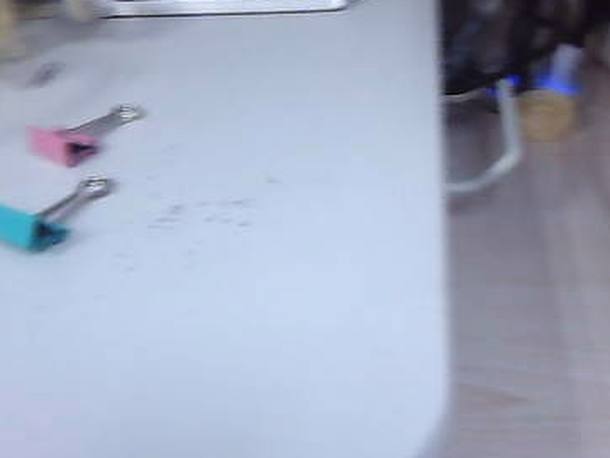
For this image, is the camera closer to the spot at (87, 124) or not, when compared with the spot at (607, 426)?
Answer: nope
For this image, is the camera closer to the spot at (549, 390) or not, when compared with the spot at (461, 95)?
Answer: yep
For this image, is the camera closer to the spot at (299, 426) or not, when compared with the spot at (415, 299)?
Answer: yep
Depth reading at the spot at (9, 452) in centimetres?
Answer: 20.0
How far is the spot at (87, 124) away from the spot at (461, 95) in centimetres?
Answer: 18.7
